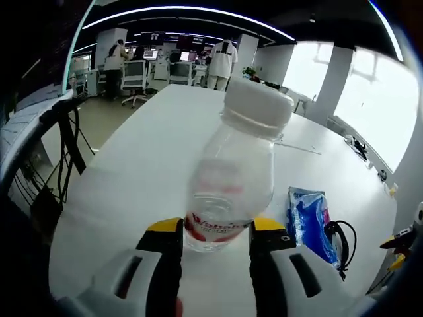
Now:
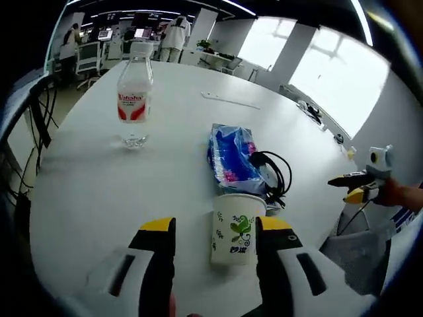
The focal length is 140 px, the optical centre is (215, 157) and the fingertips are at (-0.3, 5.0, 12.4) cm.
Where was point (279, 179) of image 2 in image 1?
[344, 249]
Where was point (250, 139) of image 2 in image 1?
[325, 206]
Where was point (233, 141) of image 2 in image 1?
[315, 215]
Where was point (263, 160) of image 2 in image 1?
[334, 228]
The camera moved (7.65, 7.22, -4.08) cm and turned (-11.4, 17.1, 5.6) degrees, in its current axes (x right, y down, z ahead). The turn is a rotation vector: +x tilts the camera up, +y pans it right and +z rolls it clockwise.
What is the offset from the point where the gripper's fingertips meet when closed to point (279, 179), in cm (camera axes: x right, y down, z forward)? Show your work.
Same point in image 1: (344, 249)
Lens distortion: too large to triangulate
Estimated depth ≈ 26.7 cm
Right of the camera ≈ 13.2 cm
Down from the camera ≈ 4.7 cm
Offset = (right, down, depth) − fingertips = (13.2, 4.7, 26.7) − (-0.3, 5.0, 12.4) = (13.5, -0.3, 14.3) cm
Is that point where the fingertips would close? no
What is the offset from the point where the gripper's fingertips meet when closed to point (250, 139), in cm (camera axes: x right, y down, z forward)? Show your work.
Same point in image 1: (325, 206)
Lens distortion: too large to triangulate
Estimated depth ≈ 31.4 cm
Right of the camera ≈ 8.0 cm
Down from the camera ≈ -4.1 cm
Offset = (right, down, depth) − fingertips = (8.0, -4.1, 31.4) − (-0.3, 5.0, 12.4) = (8.3, -9.1, 19.0) cm
Is that point where the fingertips would close? no
